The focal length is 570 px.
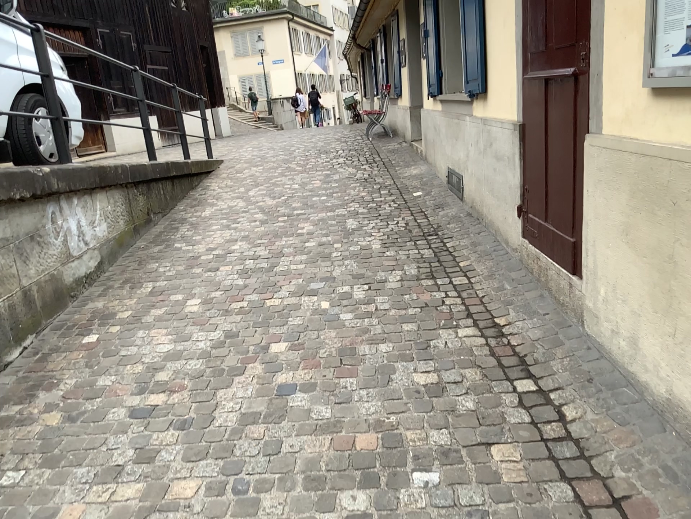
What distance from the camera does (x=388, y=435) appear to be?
225 centimetres

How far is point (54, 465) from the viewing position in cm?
227

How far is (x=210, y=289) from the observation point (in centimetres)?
396

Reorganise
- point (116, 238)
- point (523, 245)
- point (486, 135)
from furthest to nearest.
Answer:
point (116, 238)
point (486, 135)
point (523, 245)

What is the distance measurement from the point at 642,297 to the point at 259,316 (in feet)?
6.89

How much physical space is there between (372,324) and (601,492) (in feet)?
5.12

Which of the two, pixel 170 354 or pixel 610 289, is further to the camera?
pixel 170 354

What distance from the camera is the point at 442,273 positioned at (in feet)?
12.4

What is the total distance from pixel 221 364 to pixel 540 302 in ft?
5.66

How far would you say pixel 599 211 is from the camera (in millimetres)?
2410

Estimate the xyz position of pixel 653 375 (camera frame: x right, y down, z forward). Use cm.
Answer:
(116, 43, 212)

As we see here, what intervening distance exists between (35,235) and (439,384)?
2.68 metres

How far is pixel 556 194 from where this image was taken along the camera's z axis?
285cm

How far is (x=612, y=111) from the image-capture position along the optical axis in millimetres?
2217

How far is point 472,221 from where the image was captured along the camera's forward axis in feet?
15.2

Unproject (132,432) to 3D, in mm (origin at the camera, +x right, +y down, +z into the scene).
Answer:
(-881, 733, 2434)

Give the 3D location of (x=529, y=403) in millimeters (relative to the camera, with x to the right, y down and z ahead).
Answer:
(777, 585, 2348)

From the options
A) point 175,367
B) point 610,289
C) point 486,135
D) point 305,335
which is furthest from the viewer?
point 486,135

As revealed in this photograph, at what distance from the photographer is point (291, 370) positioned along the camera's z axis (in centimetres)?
281

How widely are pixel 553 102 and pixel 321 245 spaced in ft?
7.46

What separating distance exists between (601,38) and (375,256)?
2.29 meters

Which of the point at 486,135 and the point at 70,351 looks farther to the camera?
the point at 486,135
